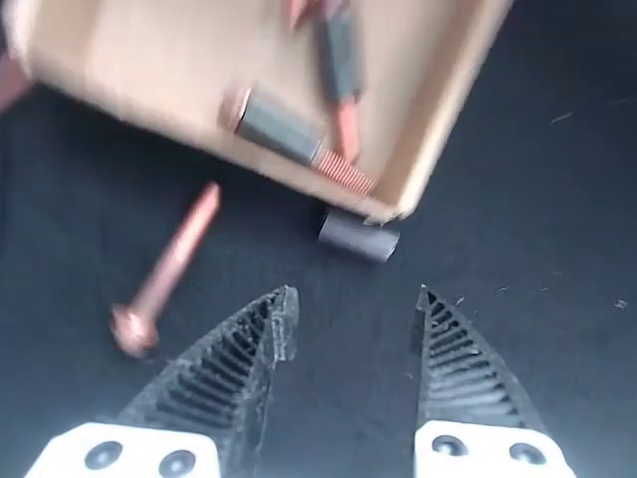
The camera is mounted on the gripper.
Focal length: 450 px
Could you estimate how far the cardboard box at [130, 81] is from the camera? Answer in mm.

approx. 189mm

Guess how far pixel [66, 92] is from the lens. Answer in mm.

approx. 187mm

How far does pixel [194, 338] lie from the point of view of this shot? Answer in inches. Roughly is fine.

approx. 8in

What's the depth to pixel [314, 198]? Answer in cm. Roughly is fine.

approx. 21cm

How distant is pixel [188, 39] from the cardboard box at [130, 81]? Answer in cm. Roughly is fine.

approx. 3cm

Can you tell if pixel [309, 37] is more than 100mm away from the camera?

yep

